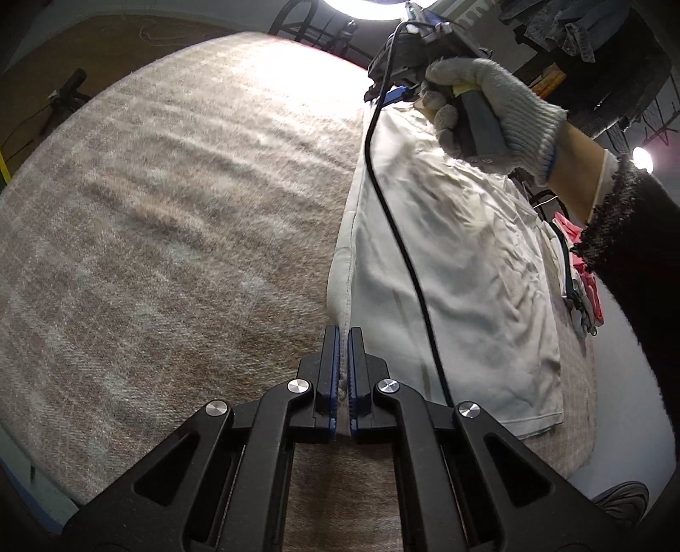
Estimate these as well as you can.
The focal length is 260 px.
- farthest of point x=279, y=366 and point x=505, y=423: point x=505, y=423
- range to point x=412, y=147: 11 inches
- camera range to point x=196, y=406: 4 inches
